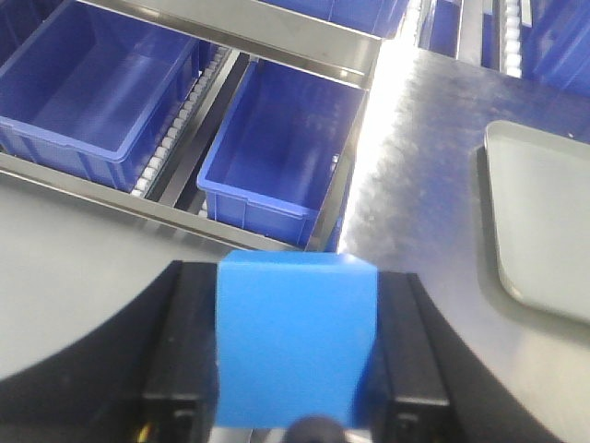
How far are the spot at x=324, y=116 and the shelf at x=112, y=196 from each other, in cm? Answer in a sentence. A straight line from the spot at x=324, y=116 to the shelf at x=112, y=196 would be 61.1 cm long.
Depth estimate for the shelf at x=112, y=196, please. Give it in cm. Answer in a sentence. The distance between the lens and the shelf at x=112, y=196 is 103.2 cm.
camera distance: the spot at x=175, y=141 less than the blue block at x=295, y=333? Nope.
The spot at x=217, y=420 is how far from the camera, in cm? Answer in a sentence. From the lens, the spot at x=217, y=420 is about 9.9 cm away.
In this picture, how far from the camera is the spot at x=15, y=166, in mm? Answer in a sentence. Measured from the camera, the spot at x=15, y=166 is 1002 mm away.
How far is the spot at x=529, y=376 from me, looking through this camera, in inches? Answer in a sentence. The camera is separated from the spot at x=529, y=376 by 13.2 in.
